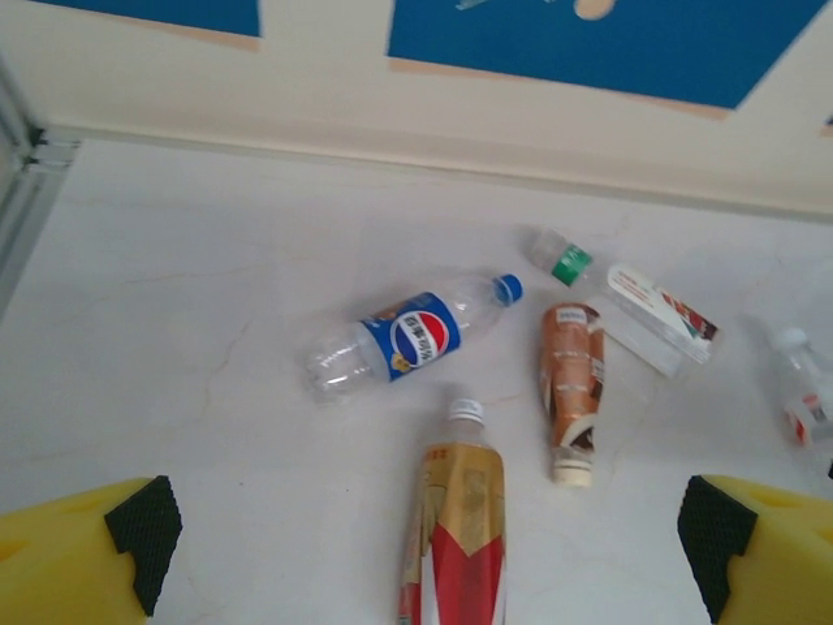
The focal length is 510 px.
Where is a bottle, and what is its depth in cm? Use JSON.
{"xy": [404, 337], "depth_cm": 44.1}
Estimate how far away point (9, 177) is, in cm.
54.1
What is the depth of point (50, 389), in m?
0.416
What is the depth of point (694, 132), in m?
0.621
